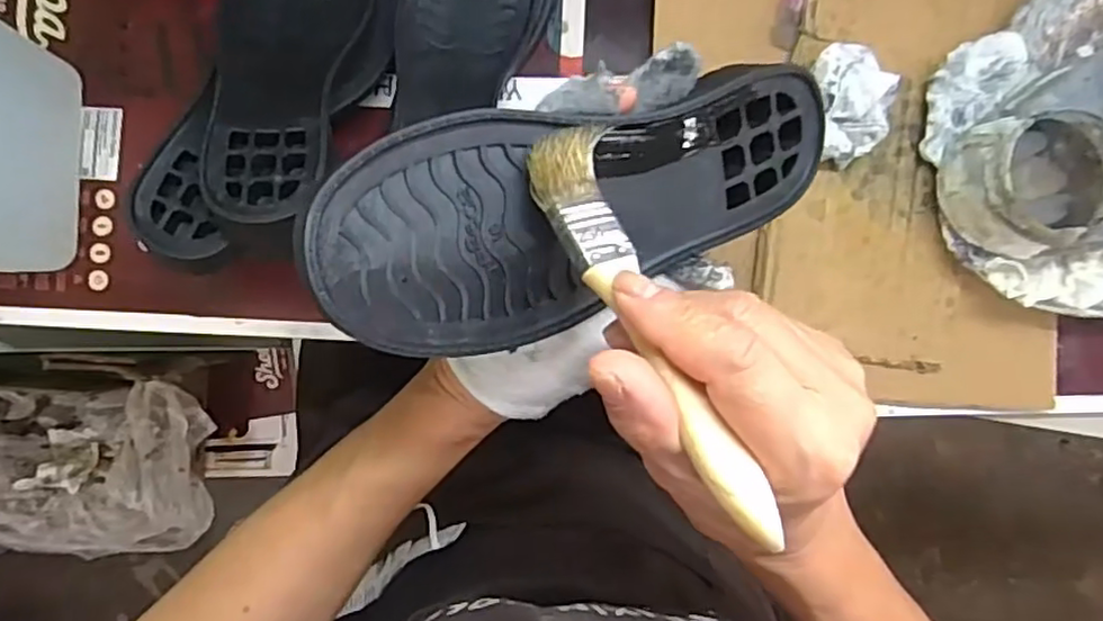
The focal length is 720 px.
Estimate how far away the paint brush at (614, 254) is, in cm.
22.3
